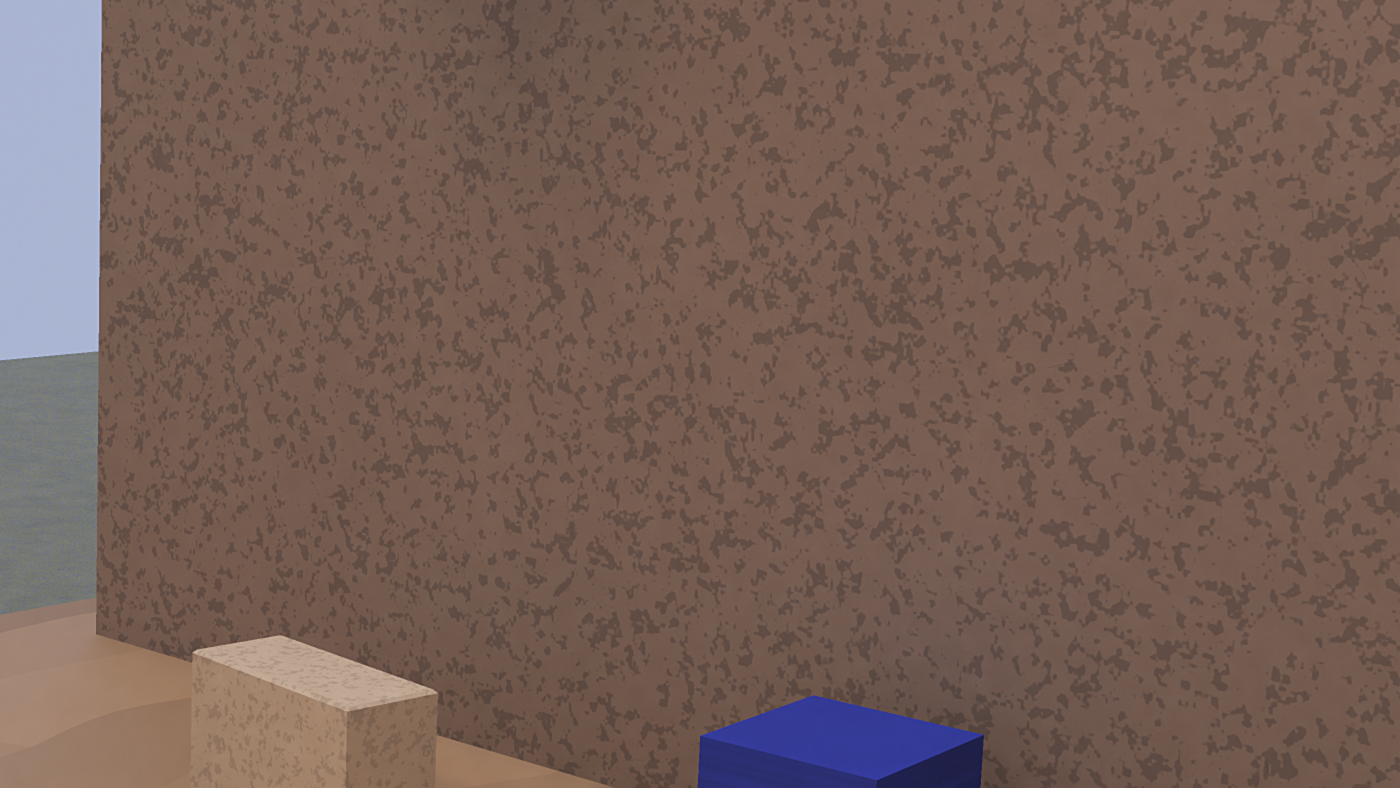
[request] Report the depth value at point (1298,750). In centimeters, please. Roughly is fine.
[reply] About 51 cm
[request] Distance of point (851,717) relative to point (154,607)? In centimeters, please. Roughly is fine.
[reply] About 27 cm
[request] What is the true 3D distance from point (615,49) to point (675,373)? In centimeters, please. Roughly is fine.
[reply] About 8 cm
[request] Which one is closer up, point (615,49) or point (207,237)?
[reply] Point (615,49)
[request] In this image, which is closer: point (154,607) or point (675,373)?
[reply] Point (675,373)
[request] Please tell me whether point (851,717) or point (496,334) is farther from the camera.
[reply] Point (496,334)
[request] Point (1298,750) and point (496,334): distance? In centimeters, please. Roughly is fine.
[reply] About 23 cm
